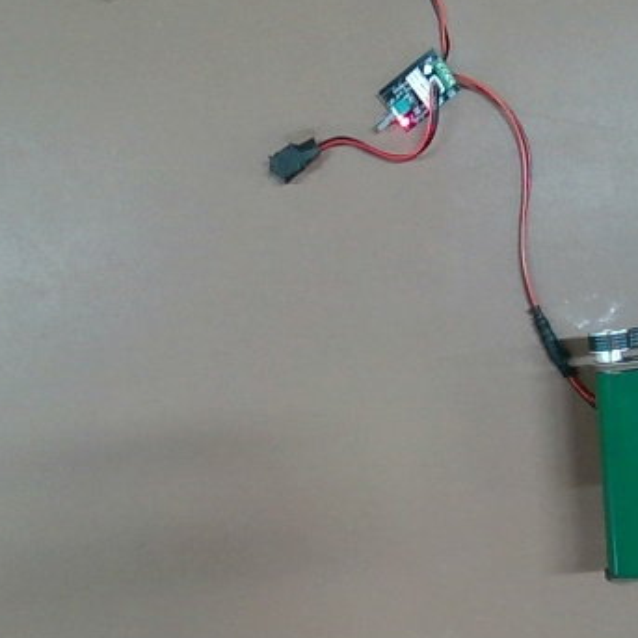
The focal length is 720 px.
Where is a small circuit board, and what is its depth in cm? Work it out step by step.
Pixel: (404, 95)
Edges: (379, 120), (447, 68)
Size in pixels = sqrt((447 - 379)^2 + (120 - 68)^2) = 86 px
Real size ≈ 5.9 cm
Depth = focal length * real size / size in pixels = 720 * 5.9 / 86 = 49.4 cm
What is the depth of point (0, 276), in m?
0.567
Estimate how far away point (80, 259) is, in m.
0.561
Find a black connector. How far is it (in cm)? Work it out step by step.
Pixel: (292, 157)
Edges: (274, 174), (313, 141)
Size in pixels = sqrt((313 - 274)^2 + (174 - 141)^2) = 51 px
Real size ≈ 3.7 cm
Depth = focal length * real size / size in pixels = 720 * 3.7 / 51 = 52.2 cm
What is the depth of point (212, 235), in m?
0.552
